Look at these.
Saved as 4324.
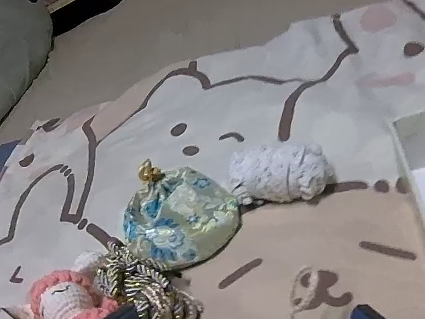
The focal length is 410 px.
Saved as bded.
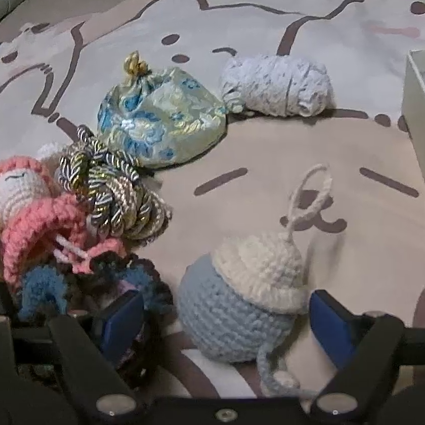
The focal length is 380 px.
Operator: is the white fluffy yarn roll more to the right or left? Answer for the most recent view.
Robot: Right
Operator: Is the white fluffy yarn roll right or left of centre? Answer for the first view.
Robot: Right
